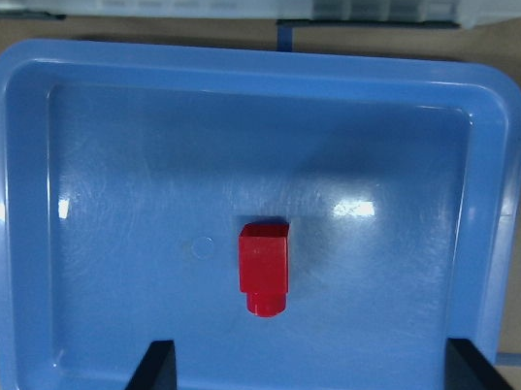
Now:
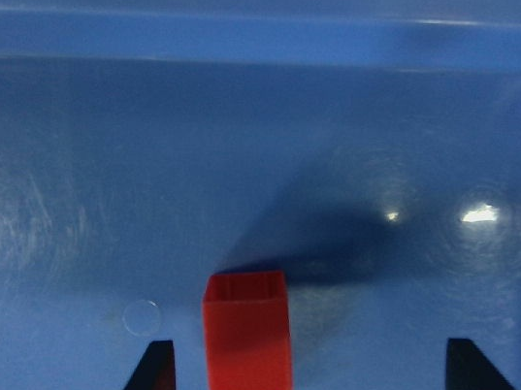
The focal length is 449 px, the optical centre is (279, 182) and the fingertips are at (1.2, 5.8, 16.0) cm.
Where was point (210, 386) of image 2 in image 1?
[240, 285]
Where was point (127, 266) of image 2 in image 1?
[195, 215]
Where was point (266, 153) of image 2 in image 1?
[283, 151]
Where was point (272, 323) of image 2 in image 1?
[278, 251]
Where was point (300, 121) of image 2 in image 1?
[305, 132]
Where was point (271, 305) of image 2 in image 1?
[279, 240]
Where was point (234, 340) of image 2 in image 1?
[255, 259]
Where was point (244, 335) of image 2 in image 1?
[261, 256]
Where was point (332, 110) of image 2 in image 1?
[327, 126]
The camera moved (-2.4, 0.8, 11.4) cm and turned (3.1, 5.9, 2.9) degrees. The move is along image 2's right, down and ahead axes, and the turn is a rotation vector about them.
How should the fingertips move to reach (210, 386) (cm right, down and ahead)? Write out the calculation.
Match in image 1: (240, 285)
Lens distortion: small
With the camera's turn undone = (240, 285) rotated by (-3.1, -5.9, -2.9) degrees = (198, 316)
Shift in y = 316 − 386 = -70 px
Pixels from centre = 316 − 182 = 134 px
Depth = (focal length × move down − pixels from centre × move ahead) / shift = (449 × 0.8 − 134 × 11.4) / (-70) = (359.2 − 1527.6) / (-70) = -1168.4 / (-70) = 16.7 cm
Right of the camera = (x − centre x) × depth / focal length = (210 − 279) × 16.7 / 449 = -2.6 cm
Down from the camera = (y − centre y) × depth / focal length = (386 − 182) × 16.7 / 449 = 7.6 cm
Offset = (right, down, depth) − fingertips = (-2.6, 7.6, 16.7) − (1.2, 5.8, 16.0) = (-3.8, 1.8, 0.7) cm
Between the fingers? maybe
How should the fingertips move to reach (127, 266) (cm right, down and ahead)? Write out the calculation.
Match in image 1: (195, 215)
Lens distortion: small
With the camera's turn undone = (195, 215) rotated by (-3.1, -5.9, -2.9) degrees = (148, 246)
Shift in x = 148 − 127 = 21 px
Pixels from centre = 148 − 279 = -131 px
Depth = (focal length × move right − pixels from centre × move ahead) / shift = (449 × (-2.4) − (-131) × 11.4) / 21 = (-1077.6 − (-1493.4)) / 21 = 415.8 / 21 = 19.8 cm
Right of the camera = (x − centre x) × depth / focal length = (127 − 279) × 19.8 / 449 = -6.7 cm
Down from the camera = (y − centre y) × depth / focal length = (266 − 182) × 19.8 / 449 = 3.7 cm
Offset = (right, down, depth) − fingertips = (-6.7, 3.7, 19.8) − (1.2, 5.8, 16.0) = (-7.9, -2.1, 3.8) cm
Between the fingers? no
